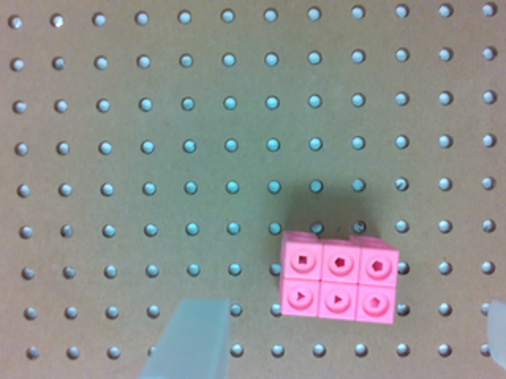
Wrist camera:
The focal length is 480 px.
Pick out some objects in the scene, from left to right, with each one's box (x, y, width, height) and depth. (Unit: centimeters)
pink plastic block: [280, 278, 39, 39], 25.8 cm
pink plastic block: [280, 231, 38, 33], 27.3 cm
pink plastic block: [281, 235, 42, 45], 26.1 cm
pink plastic block: [318, 281, 39, 40], 25.7 cm
pink plastic block: [321, 240, 40, 44], 25.9 cm
pink plastic block: [356, 284, 39, 40], 25.8 cm
pink plastic block: [359, 246, 39, 41], 25.9 cm

